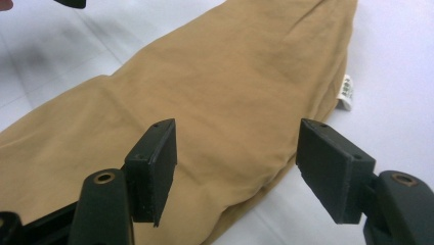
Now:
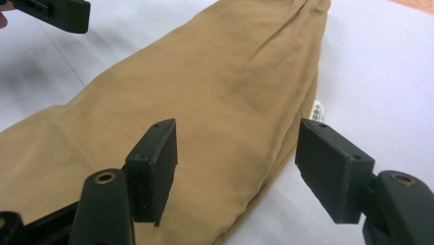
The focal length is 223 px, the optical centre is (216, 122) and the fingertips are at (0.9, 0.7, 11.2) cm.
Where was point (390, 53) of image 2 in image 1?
[415, 35]
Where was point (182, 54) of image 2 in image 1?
[220, 30]
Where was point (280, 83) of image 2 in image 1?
[314, 56]
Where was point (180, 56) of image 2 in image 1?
[218, 32]
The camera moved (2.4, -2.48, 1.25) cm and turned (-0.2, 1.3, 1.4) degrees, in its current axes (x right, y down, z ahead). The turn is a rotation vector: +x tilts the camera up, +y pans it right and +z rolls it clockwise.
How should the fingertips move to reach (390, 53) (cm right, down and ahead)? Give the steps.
Match in image 1: (415, 35)
Lens distortion: small
Without the rotation = (415, 35) rotated by (0.2, -1.3, -1.4) degrees = (404, 31)
Disparity in y = 31 - 53 = -22 px
Pixels from centre = 31 - 122 = -91 px
Depth = (focal length × move down - pixels from centre × move ahead) / disparity = (223 × (-2.48) - (-91) × 1.25) / (-22) = (-553.04 - (-113.75)) / (-22) = -439.29 / (-22) = 20.0 cm
Right of the camera ≈ 15.8 cm
Down from the camera ≈ -6.2 cm
From the fingertips = (right, down, depth) - fingertips = (15.8, -6.2, 20.0) - (0.9, 0.7, 11.2) = (14.9, -6.9, 8.8) cm
Between the fingers? no
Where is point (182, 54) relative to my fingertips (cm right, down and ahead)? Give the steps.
Match in image 1: (220, 30)
Lens distortion: small
Without the rotation = (220, 30) rotated by (0.2, -1.3, -1.4) degrees = (213, 29)
Disparity in x = 213 - 182 = 31 px
Pixels from centre = 213 - 216 = -3 px
Depth = (focal length × move right - pixels from centre × move ahead) / disparity = (223 × 2.4 - (-3) × 1.25) / 31 = (535.2 - (-3.75)) / 31 = 538.95 / 31 = 17.4 cm
Right of the camera = (x - centre x) × depth / focal length = (182 - 216) × 17.4 / 223 = -2.7 cm
Down from the camera = (y - centre y) × depth / focal length = (54 - 122) × 17.4 / 223 = -5.3 cm
From the fingertips = (right, down, depth) - fingertips = (-2.7, -5.3, 17.4) - (0.9, 0.7, 11.2) = (-3.6, -6.0, 6.2) cm
Between the fingers? no
